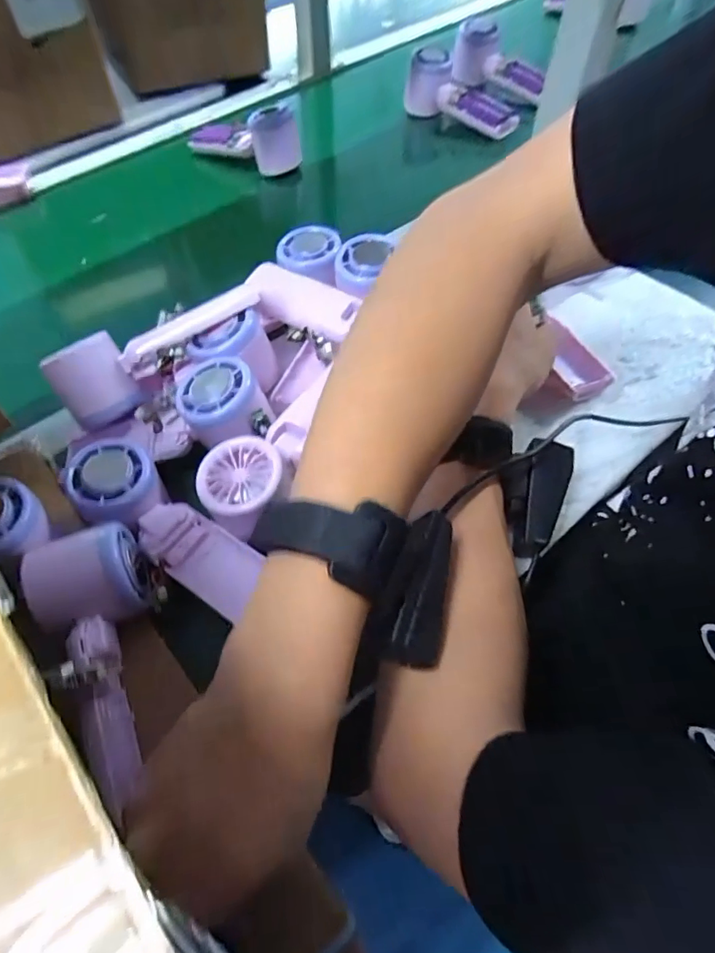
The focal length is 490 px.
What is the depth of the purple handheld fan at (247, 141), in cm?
61.3
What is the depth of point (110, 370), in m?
0.344
